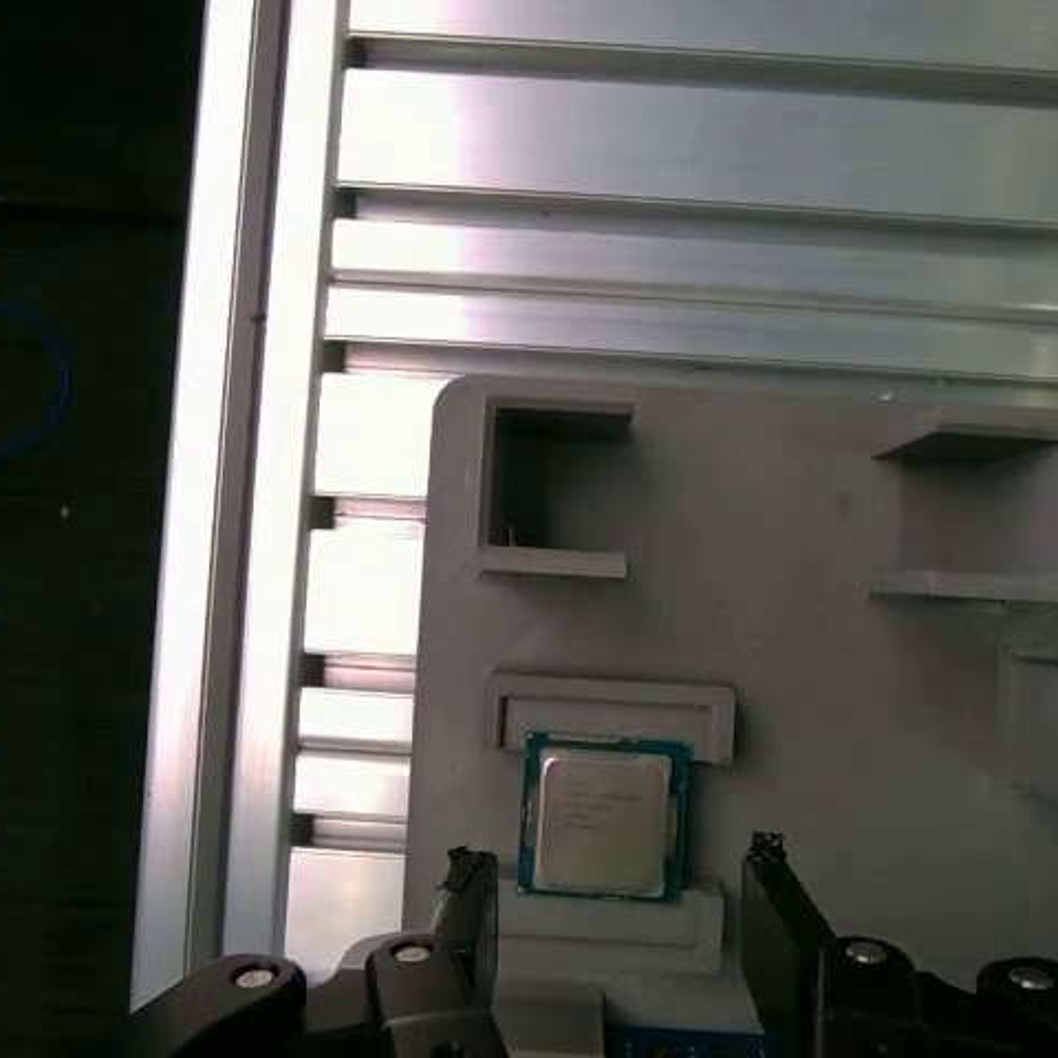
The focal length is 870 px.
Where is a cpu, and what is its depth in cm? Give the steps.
Pixel: (605, 818)
Endpoints: (521, 812), (689, 823)
Span in pixels = sqrt((689 - 521)^2 + (823 - 812)^2) = 168 px
True span: about 3.8 cm
Depth = focal length * true span / span in pixels = 870 * 3.8 / 168 = 19.7 cm
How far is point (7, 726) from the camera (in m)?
1.069
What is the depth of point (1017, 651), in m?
0.211
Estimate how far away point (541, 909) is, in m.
0.201
